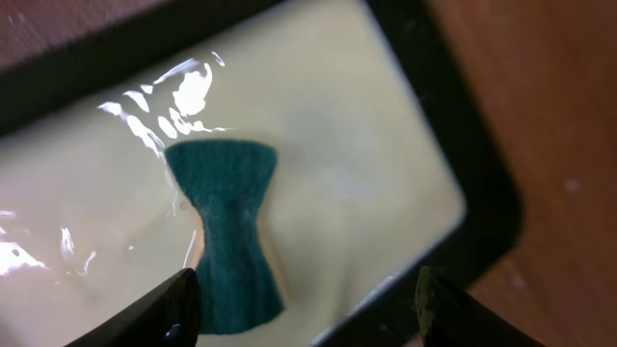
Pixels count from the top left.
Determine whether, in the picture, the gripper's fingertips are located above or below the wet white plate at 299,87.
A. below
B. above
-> A. below
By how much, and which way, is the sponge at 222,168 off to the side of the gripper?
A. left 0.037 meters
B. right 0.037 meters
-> A. left 0.037 meters
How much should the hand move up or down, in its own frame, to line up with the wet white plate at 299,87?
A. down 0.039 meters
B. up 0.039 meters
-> B. up 0.039 meters
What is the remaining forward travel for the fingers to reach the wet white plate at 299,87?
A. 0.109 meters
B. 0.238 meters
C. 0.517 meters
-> A. 0.109 meters
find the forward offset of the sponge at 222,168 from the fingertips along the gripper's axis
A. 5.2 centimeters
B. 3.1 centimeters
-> A. 5.2 centimeters
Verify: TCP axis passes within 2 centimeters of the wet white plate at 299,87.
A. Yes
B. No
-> B. No
